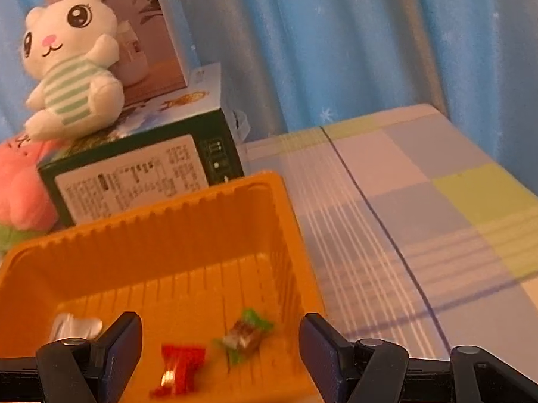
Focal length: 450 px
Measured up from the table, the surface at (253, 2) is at 193 millimetres.
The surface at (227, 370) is 0 millimetres above the table.
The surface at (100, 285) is 16 millimetres above the table.
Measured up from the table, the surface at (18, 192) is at 89 millimetres.
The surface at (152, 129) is 124 millimetres above the table.
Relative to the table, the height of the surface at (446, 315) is 0 millimetres.
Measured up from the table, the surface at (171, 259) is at 25 millimetres.
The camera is 239 millimetres above the table.
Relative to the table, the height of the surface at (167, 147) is 103 millimetres.
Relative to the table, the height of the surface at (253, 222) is 42 millimetres.
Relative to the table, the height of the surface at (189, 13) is 204 millimetres.
